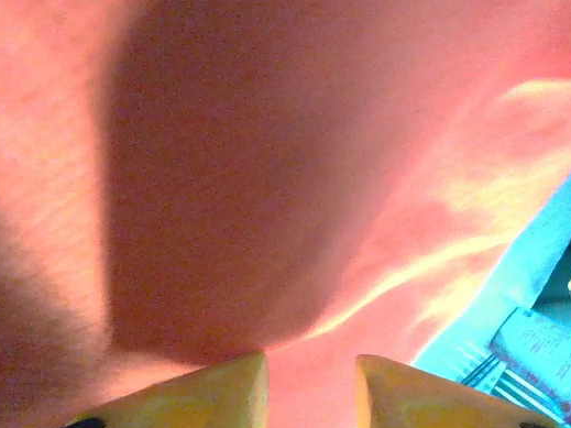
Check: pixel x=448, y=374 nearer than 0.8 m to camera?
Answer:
yes
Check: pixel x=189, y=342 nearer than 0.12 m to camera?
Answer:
yes
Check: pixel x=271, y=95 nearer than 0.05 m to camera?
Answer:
no
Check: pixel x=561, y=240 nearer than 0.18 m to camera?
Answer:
no
